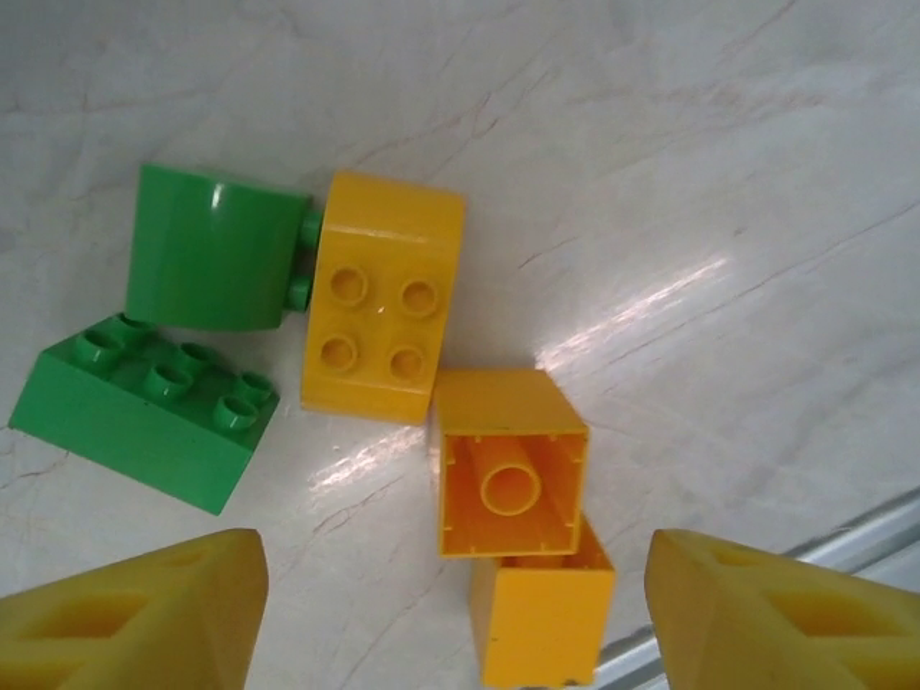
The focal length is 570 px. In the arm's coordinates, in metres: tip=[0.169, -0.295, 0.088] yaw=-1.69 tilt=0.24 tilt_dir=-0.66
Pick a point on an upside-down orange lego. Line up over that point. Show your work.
Upside-down orange lego: pixel (511, 482)
Going straight down, the gripper lands at: (427, 430)
Gap right in the image ≈ 0.018 m
Gap up in the image ≈ -0.006 m
Image right, in the arm's axes = (cos(yaw), sin(yaw)) = (cos(-1.69), sin(-1.69)) = (-0.119, -0.993)
Image up, in the arm's axes = (-sin(yaw), cos(yaw)) = (0.993, -0.119)
Move = gap right × image right + gap up × image up = 0.018 × (-0.119, -0.993) + (-0.006) × (0.993, -0.119) = (-0.008, -0.017) m
Target = tip + move = (0.169, -0.295) + (-0.008, -0.017) = (0.161, -0.312) m
Distance to move = √((-0.008)² + (-0.017)²) = 0.019 m
Already lined up (within 0.02 m)? 0.019 < 0.02, so yes
